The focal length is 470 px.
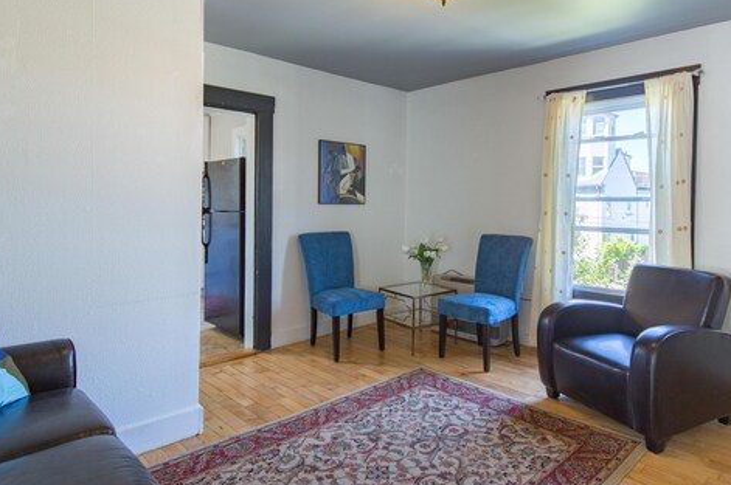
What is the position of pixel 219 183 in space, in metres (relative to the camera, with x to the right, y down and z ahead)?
(-1.38, -0.58, 4.69)

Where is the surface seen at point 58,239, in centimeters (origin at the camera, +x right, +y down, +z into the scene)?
(-141, -2, 233)

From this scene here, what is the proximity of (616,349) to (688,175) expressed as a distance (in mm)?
1349

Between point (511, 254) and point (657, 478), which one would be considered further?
point (511, 254)

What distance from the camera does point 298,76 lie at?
4.27m

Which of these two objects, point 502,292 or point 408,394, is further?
point 502,292

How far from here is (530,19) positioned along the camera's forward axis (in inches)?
117

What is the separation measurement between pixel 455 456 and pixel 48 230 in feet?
7.22

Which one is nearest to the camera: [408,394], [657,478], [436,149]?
[657,478]

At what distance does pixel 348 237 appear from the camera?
4519mm

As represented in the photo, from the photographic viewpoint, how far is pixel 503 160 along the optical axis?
424 centimetres

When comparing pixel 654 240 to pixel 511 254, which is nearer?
pixel 654 240

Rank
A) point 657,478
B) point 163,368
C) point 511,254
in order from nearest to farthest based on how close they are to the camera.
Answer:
point 657,478
point 163,368
point 511,254

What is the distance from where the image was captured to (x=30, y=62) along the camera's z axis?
87.0 inches

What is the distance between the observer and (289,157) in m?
4.26

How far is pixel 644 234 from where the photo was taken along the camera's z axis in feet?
11.2

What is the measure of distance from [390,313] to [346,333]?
26.0 inches

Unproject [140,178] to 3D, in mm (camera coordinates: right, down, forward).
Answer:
(-1136, -330, 2524)

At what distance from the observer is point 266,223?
4146 mm

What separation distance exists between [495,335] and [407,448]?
6.47ft

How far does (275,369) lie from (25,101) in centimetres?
235

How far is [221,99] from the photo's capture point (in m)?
3.77

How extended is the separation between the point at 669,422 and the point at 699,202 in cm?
159
